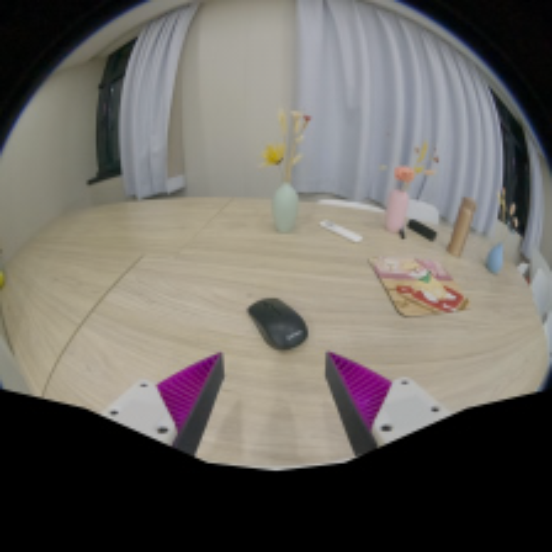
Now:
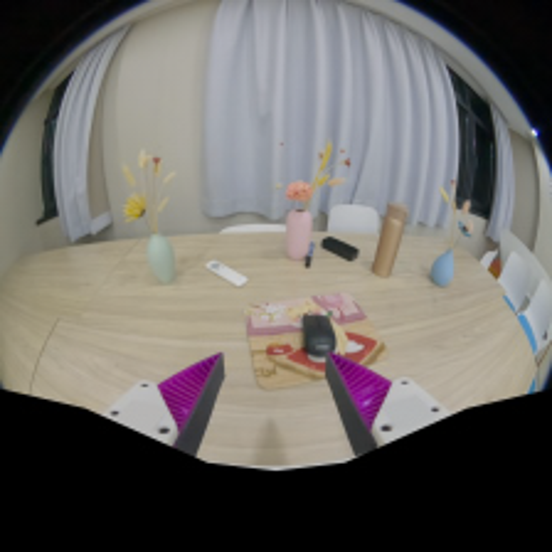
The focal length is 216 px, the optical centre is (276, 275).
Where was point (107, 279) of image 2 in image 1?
[208, 224]
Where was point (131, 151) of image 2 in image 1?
[216, 120]
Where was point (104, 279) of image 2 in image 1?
[205, 224]
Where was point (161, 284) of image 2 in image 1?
[279, 232]
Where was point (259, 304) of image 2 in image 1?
[378, 256]
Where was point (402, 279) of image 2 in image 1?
[469, 262]
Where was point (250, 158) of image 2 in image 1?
[336, 144]
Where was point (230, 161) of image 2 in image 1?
[318, 144]
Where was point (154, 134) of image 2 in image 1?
[242, 107]
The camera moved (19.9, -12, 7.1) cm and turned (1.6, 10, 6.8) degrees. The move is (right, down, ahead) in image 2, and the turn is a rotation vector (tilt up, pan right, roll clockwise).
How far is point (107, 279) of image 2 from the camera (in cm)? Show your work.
In image 1: (208, 224)
Lens distortion: too large to triangulate
Estimated depth ≈ 52.1 cm
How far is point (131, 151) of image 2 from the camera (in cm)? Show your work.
In image 1: (216, 120)
Lens distortion: too large to triangulate
Estimated depth ≈ 84.8 cm
